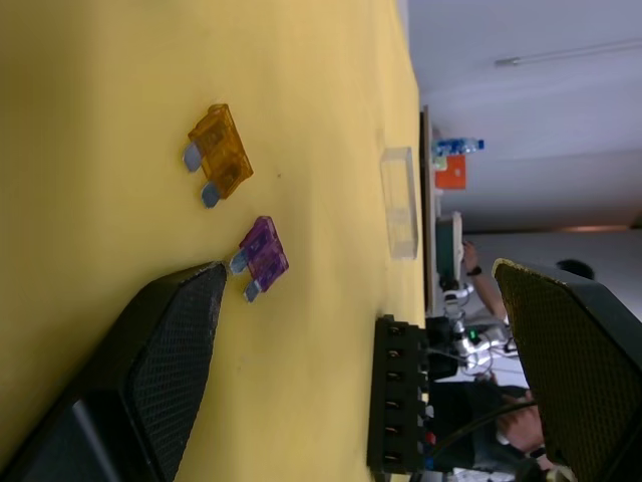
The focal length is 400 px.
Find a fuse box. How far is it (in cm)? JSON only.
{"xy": [396, 393], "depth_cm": 25.0}
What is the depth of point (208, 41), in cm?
9.8
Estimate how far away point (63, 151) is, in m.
0.064
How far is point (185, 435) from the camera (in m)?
0.073
